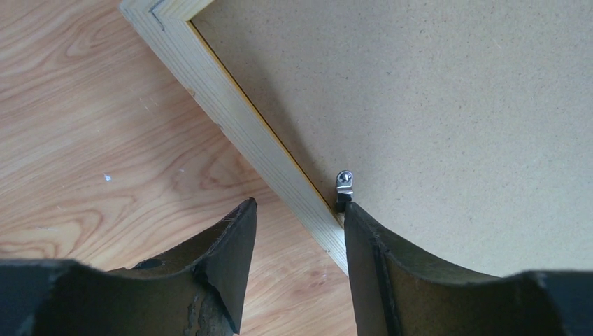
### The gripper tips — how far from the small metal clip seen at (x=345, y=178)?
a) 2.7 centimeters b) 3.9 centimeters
a) 2.7 centimeters

